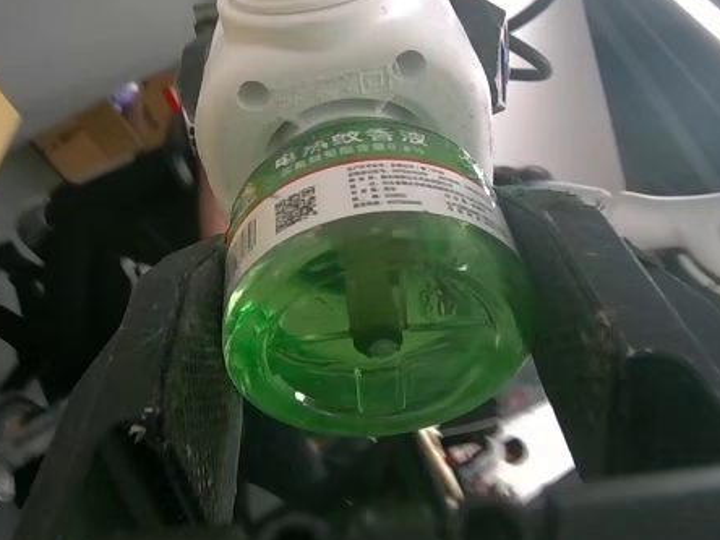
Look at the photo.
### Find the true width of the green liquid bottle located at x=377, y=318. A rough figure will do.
38 mm

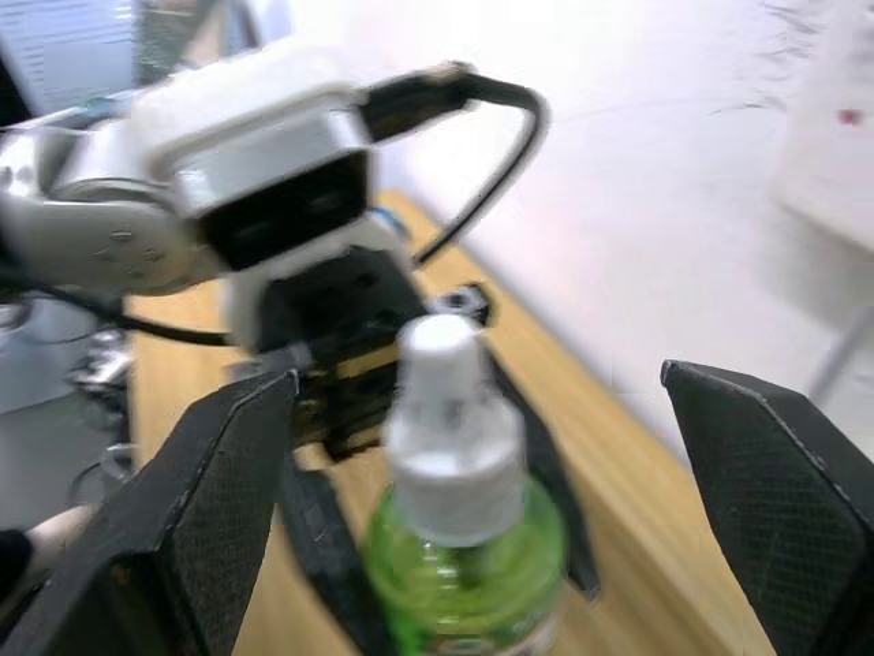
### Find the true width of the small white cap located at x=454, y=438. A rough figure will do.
28 mm

